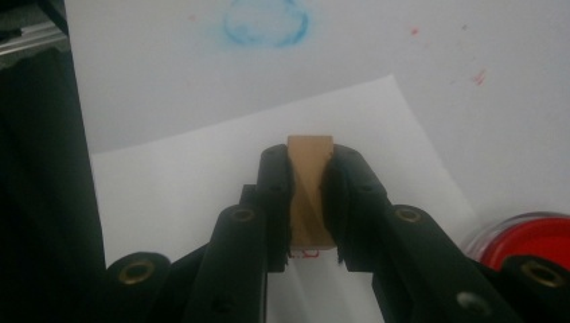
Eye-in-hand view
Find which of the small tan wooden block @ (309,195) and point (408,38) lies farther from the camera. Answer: Point (408,38).
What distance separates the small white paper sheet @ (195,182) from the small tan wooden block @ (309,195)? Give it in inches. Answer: 2.3 inches.
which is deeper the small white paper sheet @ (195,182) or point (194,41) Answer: Point (194,41).
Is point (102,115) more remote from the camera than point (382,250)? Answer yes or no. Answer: Yes.
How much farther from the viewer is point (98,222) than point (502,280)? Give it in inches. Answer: 2.4 inches.
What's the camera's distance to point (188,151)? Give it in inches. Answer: 5.3 inches.
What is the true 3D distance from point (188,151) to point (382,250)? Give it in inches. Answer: 3.8 inches.
